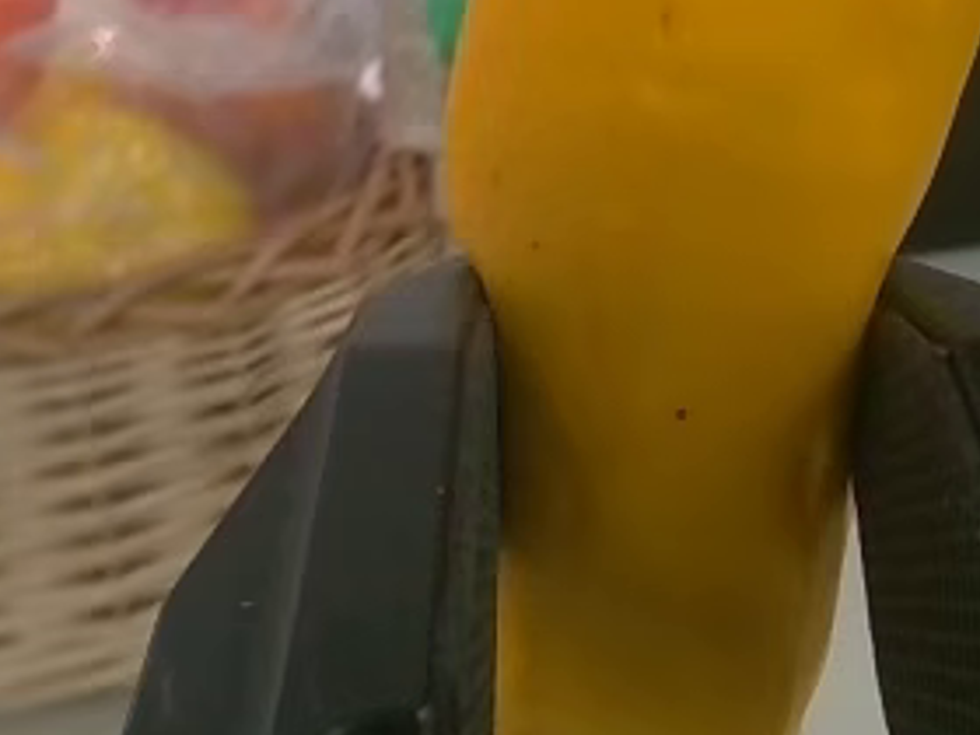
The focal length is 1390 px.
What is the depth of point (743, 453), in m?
0.087
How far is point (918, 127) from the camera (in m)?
0.084
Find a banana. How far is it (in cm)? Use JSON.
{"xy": [768, 43], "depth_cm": 8.1}
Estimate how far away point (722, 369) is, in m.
0.085
